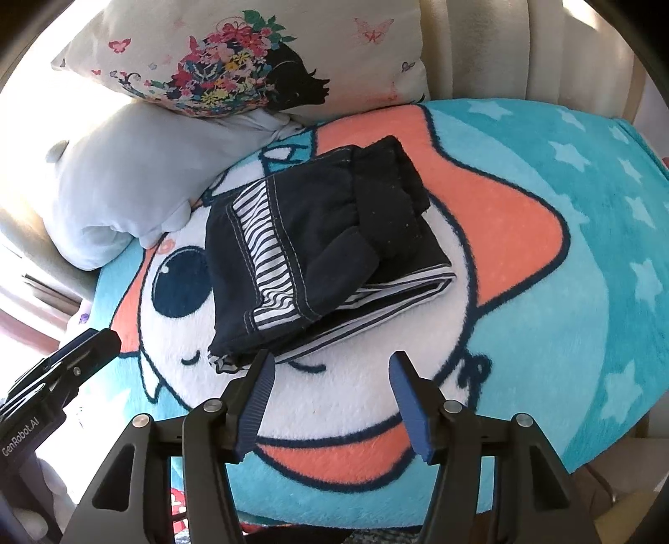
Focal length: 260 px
closer one (the spot at pixel <149, 242>, the spot at pixel <307, 398>) = The spot at pixel <307, 398>.
the spot at pixel <229, 235> observed depth = 17.1 cm.
the spot at pixel <304, 455>–the spot at pixel <267, 210> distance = 16.1 cm.
3D dist the spot at pixel <311, 474> to the spot at pixel <388, 251> = 14.6 cm.
